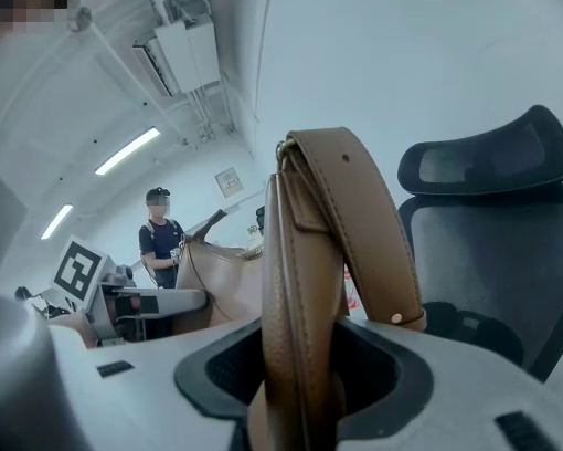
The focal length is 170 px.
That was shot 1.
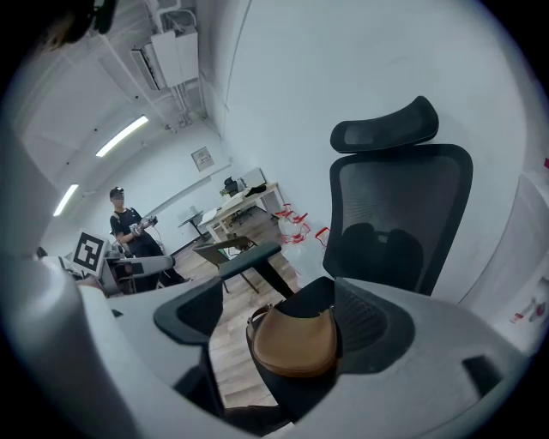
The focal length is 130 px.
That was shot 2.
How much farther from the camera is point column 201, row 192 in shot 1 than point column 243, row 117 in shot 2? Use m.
2.3
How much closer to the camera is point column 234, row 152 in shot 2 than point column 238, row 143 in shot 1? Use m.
1.2
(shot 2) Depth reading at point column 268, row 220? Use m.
2.7
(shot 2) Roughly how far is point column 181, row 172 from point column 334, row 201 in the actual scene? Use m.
3.9
